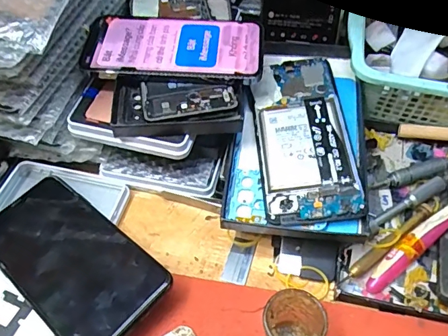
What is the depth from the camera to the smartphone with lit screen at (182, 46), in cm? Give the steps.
Edges: (84, 44), (262, 52)
Real span parallel to the image plane ≈ 14.4 cm
Apparent span = sqrt((262 - 84)^2 + (52 - 44)^2) = 178 px
Focal length ≈ 440 px
Depth = focal length * real span / apparent span = 440 * 14.4 / 178 = 35.6 cm
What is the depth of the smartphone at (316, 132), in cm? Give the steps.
Edges: (295, 60), (317, 222)
Real span parallel to the image plane ≈ 12.8 cm
Apparent span = sqrt((317 - 295)^2 + (222 - 60)^2) = 163 px
Depth = focal length * real span / apparent span = 440 * 12.8 / 163 = 34.6 cm
